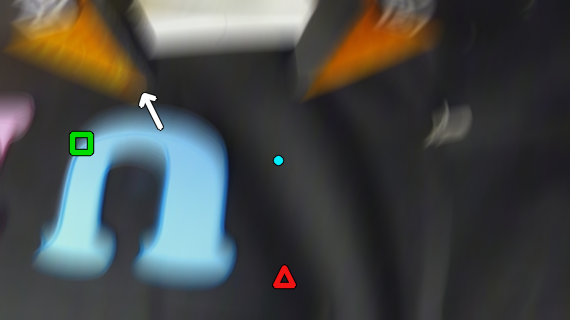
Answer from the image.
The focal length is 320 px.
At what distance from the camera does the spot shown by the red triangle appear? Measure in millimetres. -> Around 532 millimetres.
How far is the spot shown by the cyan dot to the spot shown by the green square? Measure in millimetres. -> Around 353 millimetres.
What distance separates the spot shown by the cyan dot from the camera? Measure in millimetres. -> Around 589 millimetres.
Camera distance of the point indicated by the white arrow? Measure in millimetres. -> Around 530 millimetres.
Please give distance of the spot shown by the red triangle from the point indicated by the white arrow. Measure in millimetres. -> Around 455 millimetres.
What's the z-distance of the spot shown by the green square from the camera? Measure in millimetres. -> Around 461 millimetres.
